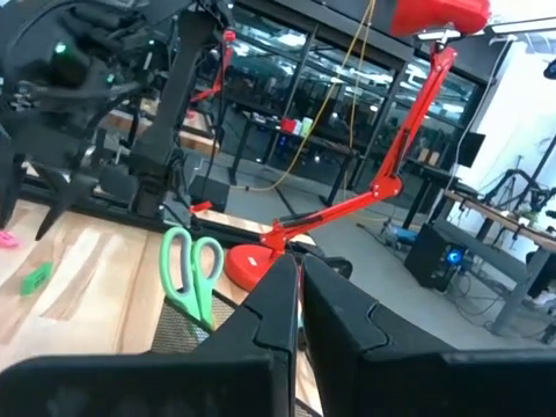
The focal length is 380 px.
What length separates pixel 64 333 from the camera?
38.9 cm

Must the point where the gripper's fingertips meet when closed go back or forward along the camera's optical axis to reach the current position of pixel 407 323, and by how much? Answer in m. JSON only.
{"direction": "back", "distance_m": 0.041}

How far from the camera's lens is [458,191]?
3.65 meters

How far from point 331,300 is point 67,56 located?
1.214 ft

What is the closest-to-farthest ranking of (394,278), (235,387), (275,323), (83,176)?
(235,387), (275,323), (83,176), (394,278)

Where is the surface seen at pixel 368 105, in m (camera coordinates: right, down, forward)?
(1.054, -1.192, 4.382)

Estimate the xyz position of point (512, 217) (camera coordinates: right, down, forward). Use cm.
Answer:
(203.3, 7.5, 327.9)

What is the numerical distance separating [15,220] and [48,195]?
94 millimetres

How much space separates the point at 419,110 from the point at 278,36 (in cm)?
387.1

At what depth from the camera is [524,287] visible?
9.864 ft

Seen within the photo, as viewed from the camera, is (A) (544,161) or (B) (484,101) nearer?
(A) (544,161)

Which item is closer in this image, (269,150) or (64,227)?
(64,227)

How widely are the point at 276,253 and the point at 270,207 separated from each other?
10.444 ft

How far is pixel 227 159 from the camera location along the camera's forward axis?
177.57 inches

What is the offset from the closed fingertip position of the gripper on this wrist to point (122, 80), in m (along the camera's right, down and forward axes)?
(-0.186, -0.164, 0.314)

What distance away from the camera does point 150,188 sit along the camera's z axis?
0.66m

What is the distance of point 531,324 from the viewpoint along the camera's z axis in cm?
323.5

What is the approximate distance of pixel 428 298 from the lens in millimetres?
3192

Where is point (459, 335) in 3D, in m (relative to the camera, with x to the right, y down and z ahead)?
(1.319, 0.924, 2.756)

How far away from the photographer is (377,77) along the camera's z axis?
429.6 cm

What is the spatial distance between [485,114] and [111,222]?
476.0 cm

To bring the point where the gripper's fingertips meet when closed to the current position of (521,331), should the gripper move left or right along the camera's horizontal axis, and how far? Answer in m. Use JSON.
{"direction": "right", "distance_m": 2.042}

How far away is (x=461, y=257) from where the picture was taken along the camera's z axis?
11.095ft

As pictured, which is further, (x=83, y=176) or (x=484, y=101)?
(x=484, y=101)

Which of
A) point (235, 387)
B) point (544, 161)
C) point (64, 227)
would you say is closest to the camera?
point (235, 387)

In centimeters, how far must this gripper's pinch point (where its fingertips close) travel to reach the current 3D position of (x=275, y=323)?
4.4

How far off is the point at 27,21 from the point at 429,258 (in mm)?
3572
